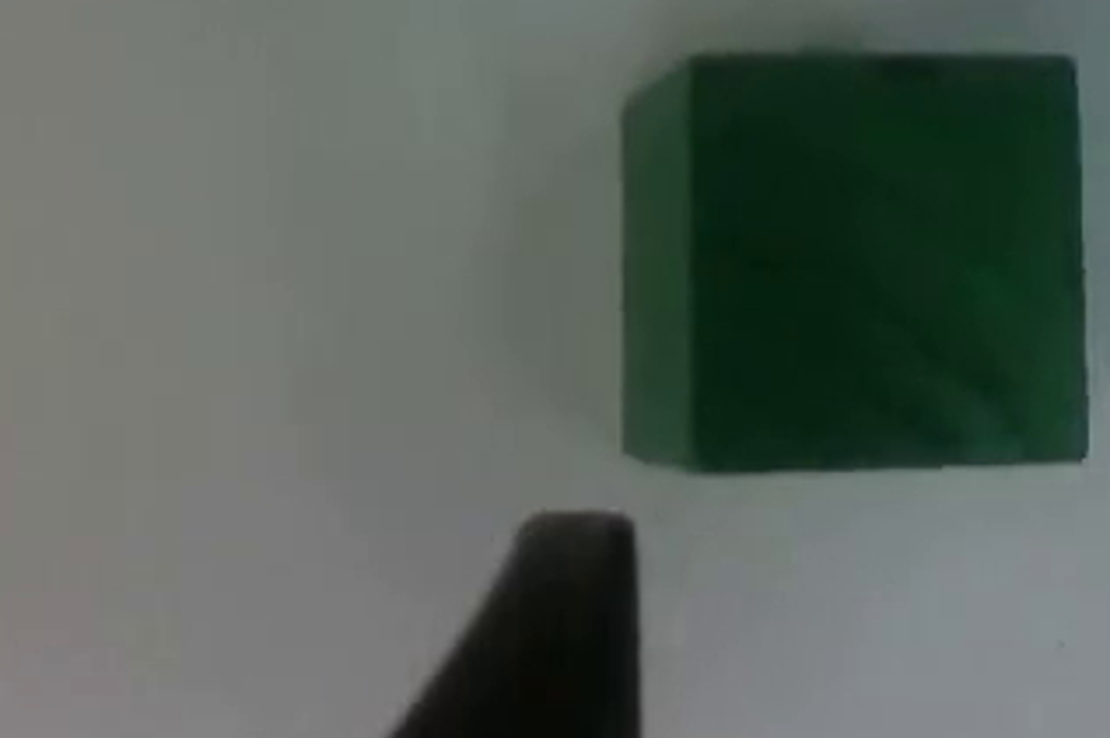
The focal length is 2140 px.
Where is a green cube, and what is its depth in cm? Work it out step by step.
Pixel: (852, 225)
Opposite edges: (856, 57), (856, 466)
Apparent size = 466 - 57 = 409 px
Real size: about 4.8 cm
Distance = focal length * real size / apparent size = 2140 * 4.8 / 409 = 25.1 cm
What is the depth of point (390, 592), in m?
0.286
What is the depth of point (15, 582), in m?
0.278
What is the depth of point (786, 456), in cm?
25.2
